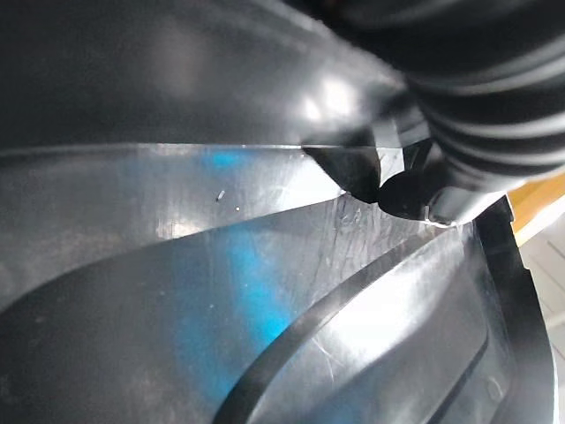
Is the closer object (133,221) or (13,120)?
(13,120)

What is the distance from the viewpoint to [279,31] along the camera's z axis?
6.0 cm

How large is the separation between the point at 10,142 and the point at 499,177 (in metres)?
0.15

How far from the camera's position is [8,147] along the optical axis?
70 millimetres

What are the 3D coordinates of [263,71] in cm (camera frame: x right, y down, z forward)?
(-0.8, -4.8, 8.6)

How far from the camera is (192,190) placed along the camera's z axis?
100mm

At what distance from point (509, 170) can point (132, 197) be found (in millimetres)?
126

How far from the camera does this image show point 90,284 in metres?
0.08

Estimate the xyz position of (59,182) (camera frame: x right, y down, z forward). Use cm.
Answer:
(-6.6, -1.1, 7.7)

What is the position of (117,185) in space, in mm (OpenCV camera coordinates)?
(-55, -11, 85)

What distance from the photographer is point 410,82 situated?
76mm

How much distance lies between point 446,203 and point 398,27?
0.276ft

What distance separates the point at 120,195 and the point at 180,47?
0.158ft

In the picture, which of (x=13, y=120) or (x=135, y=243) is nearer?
(x=13, y=120)

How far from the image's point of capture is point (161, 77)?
0.09 meters

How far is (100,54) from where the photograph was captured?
6.3 cm

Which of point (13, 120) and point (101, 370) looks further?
point (101, 370)

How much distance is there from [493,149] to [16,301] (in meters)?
0.14

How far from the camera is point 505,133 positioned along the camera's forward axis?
7.5 cm

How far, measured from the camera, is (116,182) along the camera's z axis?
0.280 ft

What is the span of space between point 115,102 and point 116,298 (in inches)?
2.26
